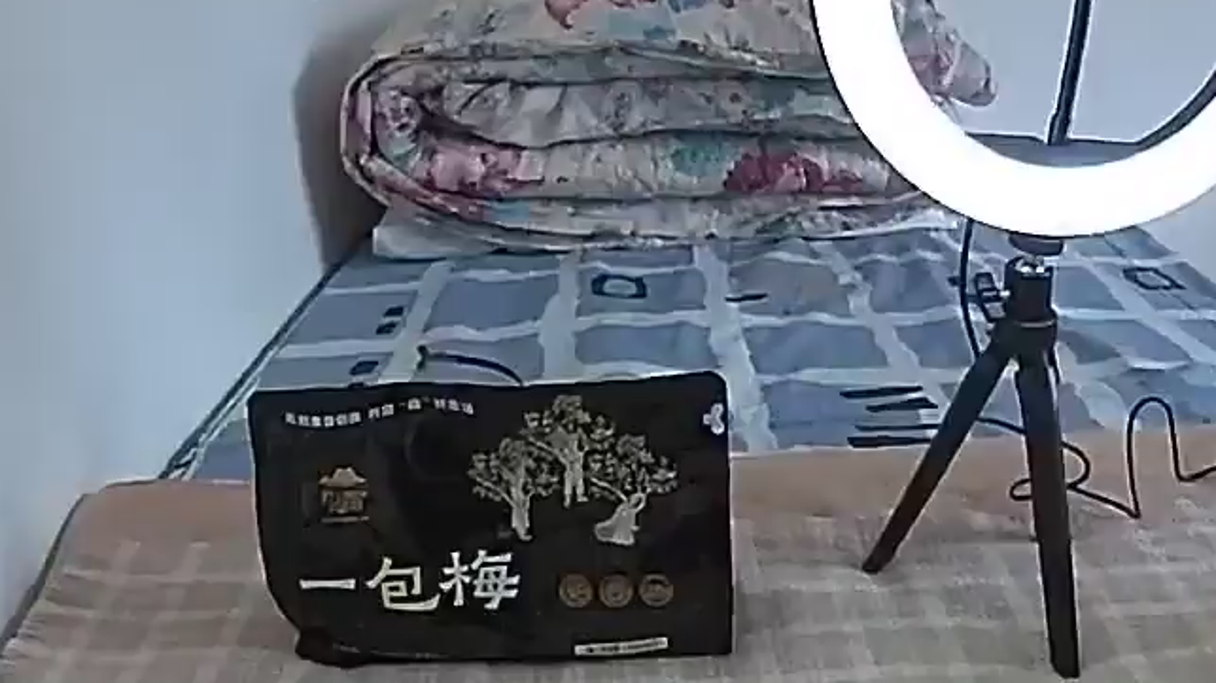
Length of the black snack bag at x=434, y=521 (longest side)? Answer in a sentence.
I make the black snack bag at x=434, y=521 about 23.3 centimeters.

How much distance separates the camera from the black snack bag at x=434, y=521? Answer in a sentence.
The depth is 55.8 centimeters.

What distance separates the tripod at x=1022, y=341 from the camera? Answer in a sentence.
I'd estimate 55.4 centimeters.

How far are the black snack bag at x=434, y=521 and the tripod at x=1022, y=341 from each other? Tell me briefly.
roughly 30.1 centimeters

